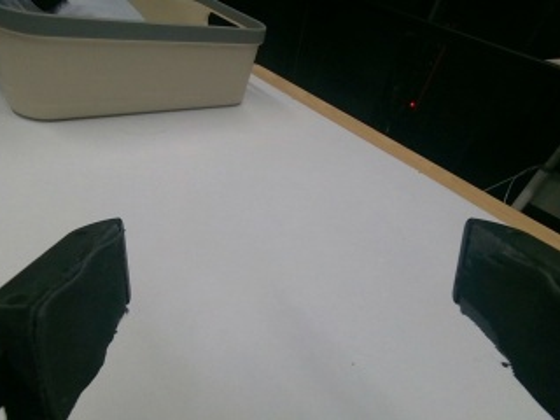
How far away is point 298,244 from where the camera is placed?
10.79 inches

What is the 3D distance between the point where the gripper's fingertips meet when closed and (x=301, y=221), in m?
0.185

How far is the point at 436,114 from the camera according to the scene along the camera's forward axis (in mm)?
1802

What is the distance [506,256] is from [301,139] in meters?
0.354

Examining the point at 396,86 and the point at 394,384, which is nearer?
the point at 394,384

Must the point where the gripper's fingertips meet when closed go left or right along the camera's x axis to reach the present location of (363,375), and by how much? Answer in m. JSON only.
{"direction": "right", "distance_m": 0.040}

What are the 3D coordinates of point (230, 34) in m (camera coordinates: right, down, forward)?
(-0.050, -0.176, 0.377)

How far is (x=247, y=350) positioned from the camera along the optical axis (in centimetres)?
19.4

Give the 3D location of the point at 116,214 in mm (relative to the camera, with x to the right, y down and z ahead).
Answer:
(-110, 3, 249)

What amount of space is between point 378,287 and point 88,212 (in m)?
0.199

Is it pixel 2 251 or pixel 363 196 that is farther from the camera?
pixel 363 196

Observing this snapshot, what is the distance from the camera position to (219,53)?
386mm

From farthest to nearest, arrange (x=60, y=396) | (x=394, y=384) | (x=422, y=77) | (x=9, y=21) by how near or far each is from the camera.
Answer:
(x=422, y=77) > (x=9, y=21) > (x=394, y=384) > (x=60, y=396)

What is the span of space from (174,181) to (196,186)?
0.018 metres

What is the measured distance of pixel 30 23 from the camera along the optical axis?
0.264m

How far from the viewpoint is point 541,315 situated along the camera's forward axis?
2.85 inches

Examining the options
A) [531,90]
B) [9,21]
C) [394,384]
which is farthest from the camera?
[531,90]

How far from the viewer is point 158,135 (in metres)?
0.347

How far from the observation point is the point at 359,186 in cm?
36.7

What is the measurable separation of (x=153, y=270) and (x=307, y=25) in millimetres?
1407

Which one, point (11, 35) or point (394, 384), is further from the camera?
point (11, 35)

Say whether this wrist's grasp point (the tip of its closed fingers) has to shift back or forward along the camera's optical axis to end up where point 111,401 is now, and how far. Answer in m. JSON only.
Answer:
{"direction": "forward", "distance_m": 0.044}

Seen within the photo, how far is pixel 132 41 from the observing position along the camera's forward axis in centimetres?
31.7

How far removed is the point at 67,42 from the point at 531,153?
64.75 inches

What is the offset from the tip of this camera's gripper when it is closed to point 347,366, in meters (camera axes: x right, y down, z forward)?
(0.033, 0.076, 0.090)

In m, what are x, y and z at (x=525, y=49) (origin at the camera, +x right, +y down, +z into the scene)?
(0.811, -0.530, 1.294)

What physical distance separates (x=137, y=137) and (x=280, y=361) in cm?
23.9
